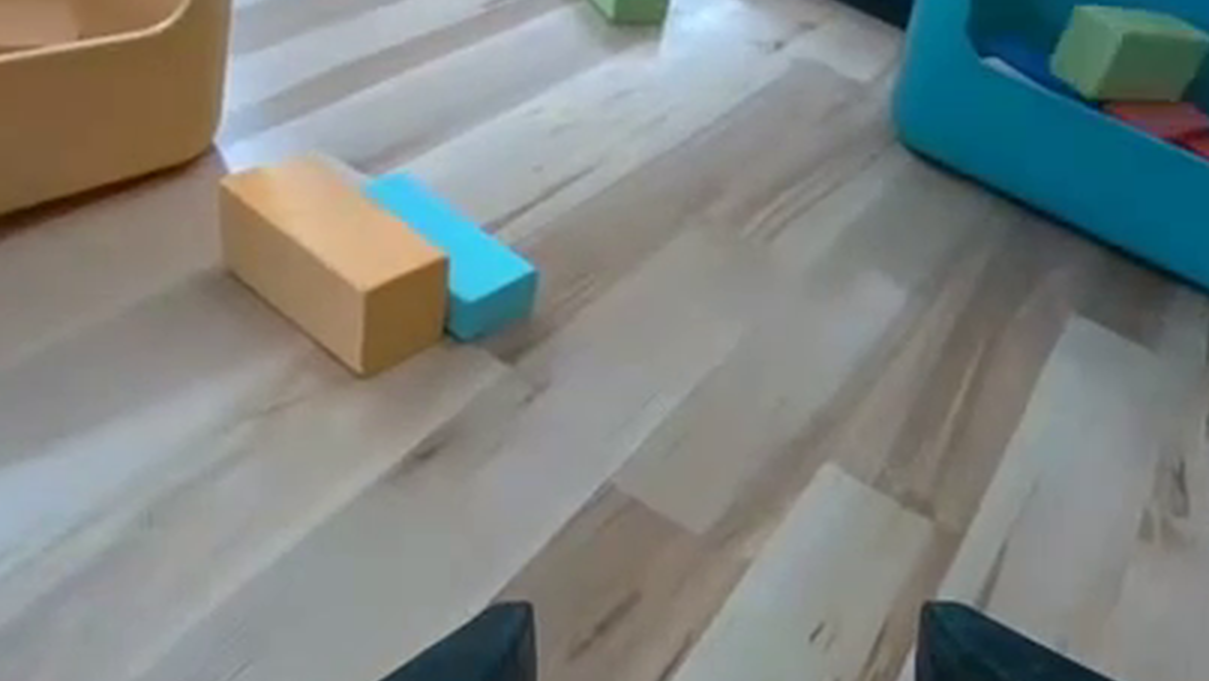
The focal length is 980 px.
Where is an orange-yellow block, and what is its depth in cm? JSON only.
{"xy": [325, 253], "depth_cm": 24.8}
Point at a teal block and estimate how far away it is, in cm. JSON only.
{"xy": [493, 277], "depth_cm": 27.9}
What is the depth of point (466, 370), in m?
0.274
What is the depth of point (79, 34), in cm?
32.9
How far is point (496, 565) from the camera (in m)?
0.230
